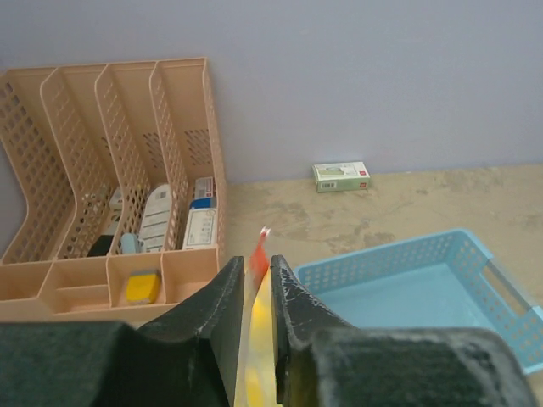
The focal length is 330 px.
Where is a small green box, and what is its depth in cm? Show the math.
Location: (340, 176)
Edge pixels: (315, 178), (369, 174)
Span in the image = √((369 − 315)² + (178 − 174)²) = 54 px
Physical span ≈ 11.5 cm
Distance = focal length × physical span / span in the image = 330 × 11.5 / 54 = 70.3 cm
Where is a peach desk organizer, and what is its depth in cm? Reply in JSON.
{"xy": [110, 195], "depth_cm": 67.9}
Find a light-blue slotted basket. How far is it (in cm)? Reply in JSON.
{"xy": [407, 284], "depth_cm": 53.8}
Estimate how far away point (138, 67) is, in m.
0.549
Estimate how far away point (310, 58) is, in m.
0.576
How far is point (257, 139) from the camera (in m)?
0.676
